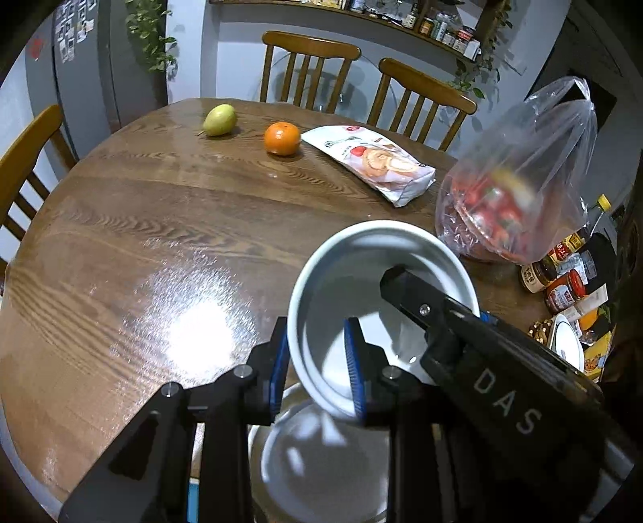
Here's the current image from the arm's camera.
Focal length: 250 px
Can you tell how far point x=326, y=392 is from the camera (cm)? 9.0 cm
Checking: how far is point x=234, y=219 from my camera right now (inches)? 11.3 in
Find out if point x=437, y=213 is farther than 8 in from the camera yes
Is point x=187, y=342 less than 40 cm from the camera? yes
